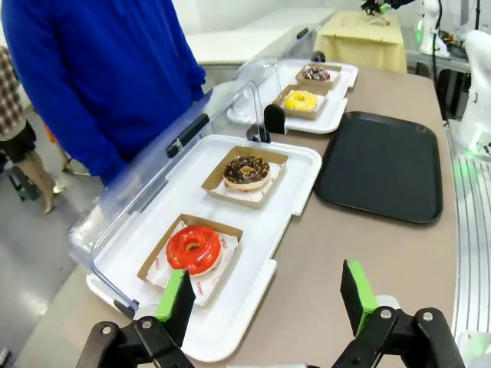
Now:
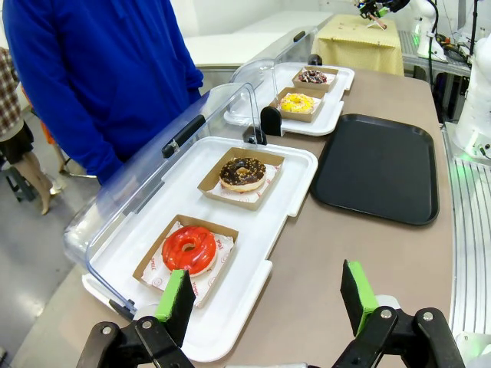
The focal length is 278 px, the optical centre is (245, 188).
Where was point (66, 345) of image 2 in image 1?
[70, 343]
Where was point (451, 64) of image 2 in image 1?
[454, 60]
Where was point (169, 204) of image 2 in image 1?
[172, 203]
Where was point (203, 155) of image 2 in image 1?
[207, 153]
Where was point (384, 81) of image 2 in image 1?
[388, 78]
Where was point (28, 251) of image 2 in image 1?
[32, 250]
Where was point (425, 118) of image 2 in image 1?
[428, 115]
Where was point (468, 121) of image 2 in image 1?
[471, 118]
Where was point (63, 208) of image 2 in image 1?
[66, 207]
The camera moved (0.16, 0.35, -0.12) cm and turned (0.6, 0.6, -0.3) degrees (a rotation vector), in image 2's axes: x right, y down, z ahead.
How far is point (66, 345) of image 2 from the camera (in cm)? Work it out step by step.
In image 1: (70, 343)
Lens distortion: too large to triangulate
Depth: about 119.6 cm
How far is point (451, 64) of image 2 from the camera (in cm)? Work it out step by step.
In image 1: (454, 60)
Lens distortion: too large to triangulate
Depth: about 105.2 cm
